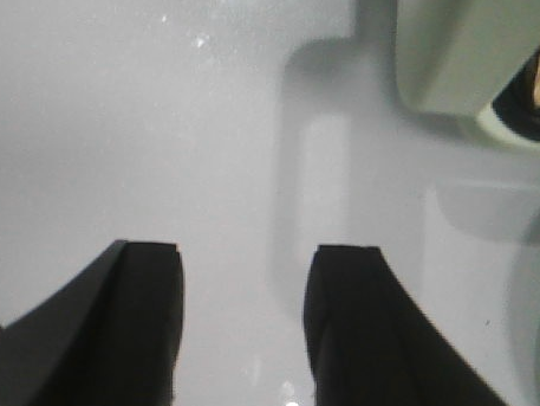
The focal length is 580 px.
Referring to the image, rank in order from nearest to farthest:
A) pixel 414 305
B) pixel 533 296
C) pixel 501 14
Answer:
pixel 414 305 < pixel 501 14 < pixel 533 296

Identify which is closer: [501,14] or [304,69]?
[501,14]

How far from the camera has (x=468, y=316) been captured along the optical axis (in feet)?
1.082

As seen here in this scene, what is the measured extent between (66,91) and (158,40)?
6.4 centimetres

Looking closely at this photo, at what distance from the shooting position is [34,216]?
0.332 metres

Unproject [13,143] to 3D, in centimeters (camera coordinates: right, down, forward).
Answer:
(-15.2, -3.5, 33.7)

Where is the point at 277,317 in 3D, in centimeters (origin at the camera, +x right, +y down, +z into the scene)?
(0.4, 6.3, 32.9)

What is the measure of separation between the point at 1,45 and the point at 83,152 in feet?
0.282

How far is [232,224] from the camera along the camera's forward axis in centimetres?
33.5

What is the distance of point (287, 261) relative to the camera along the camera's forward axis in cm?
33.4

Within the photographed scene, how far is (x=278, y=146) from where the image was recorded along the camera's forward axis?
342mm

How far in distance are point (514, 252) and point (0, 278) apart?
0.945ft

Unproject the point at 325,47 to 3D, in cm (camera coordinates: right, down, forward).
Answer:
(3.4, -9.5, 35.0)

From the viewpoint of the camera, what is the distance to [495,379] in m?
0.325

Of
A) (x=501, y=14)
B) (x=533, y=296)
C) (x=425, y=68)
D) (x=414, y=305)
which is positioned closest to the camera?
(x=414, y=305)

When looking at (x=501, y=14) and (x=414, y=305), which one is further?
(x=501, y=14)

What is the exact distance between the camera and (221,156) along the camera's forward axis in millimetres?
340

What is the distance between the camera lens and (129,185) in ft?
1.103

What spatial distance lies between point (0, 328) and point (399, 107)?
26.0 cm

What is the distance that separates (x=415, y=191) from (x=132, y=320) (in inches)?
10.64

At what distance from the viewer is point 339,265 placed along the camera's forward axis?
108 millimetres

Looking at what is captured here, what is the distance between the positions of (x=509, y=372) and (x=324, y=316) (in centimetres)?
26.5

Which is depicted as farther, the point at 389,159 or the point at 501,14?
the point at 389,159
